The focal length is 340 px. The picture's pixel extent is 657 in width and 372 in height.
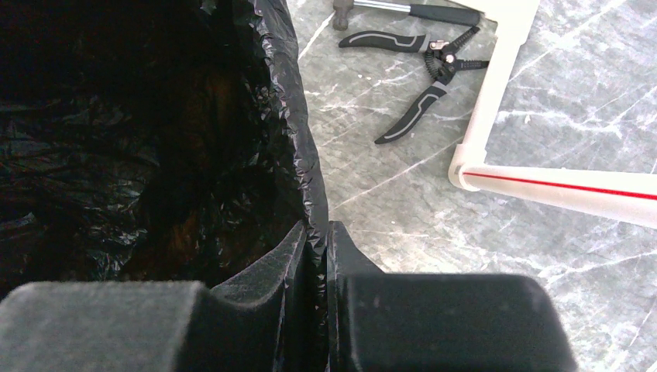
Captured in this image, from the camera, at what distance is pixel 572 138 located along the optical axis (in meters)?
0.405

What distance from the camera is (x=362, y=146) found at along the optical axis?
0.404 metres

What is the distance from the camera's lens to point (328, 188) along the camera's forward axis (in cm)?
40.8

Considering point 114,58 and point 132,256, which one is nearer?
point 114,58

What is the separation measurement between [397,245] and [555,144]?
0.229 metres

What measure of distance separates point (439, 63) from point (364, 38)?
0.093 m

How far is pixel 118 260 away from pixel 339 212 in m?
0.231

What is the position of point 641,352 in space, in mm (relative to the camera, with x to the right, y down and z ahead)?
(398, 217, 432)

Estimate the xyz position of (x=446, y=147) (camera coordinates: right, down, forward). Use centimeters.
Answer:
(13.5, -4.4, 40.5)

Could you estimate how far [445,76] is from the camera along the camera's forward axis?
38.9 centimetres

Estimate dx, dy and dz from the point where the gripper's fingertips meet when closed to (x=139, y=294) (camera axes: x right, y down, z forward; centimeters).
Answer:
(-1.3, -0.8, -11.7)

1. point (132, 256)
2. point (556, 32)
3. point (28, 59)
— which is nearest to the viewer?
point (28, 59)

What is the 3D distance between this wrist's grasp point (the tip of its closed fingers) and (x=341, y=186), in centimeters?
26.0

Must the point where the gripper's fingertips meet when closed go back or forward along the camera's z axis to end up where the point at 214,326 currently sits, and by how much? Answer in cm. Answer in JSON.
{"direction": "back", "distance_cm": 11.5}

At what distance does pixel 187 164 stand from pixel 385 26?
269 millimetres

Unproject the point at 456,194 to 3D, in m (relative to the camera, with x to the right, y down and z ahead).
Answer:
(0.149, 0.012, 0.410)

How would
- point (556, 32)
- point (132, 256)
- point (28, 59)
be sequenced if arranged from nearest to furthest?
point (28, 59) → point (132, 256) → point (556, 32)

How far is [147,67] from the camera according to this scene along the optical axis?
22.3cm

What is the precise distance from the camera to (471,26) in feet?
1.271

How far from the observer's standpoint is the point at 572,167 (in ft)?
1.344

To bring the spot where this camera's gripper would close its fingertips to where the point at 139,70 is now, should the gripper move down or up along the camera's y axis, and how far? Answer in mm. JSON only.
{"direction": "up", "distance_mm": 95}

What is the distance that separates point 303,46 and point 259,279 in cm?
36.2

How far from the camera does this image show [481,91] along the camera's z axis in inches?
15.03

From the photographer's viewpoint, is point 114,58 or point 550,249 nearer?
point 114,58

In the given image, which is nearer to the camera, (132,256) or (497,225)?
(132,256)

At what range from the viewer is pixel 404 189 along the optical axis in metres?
0.409

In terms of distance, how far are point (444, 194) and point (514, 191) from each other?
14.8 cm
